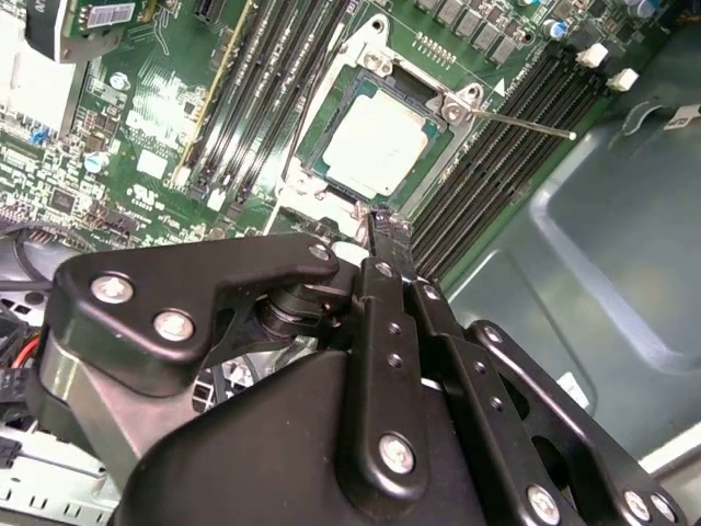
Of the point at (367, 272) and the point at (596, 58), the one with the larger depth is the point at (596, 58).
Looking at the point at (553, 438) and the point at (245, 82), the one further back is the point at (245, 82).
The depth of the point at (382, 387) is 7.6 cm.
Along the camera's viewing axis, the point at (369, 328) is 9.2 cm out.
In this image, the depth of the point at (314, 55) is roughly 19.9 cm.
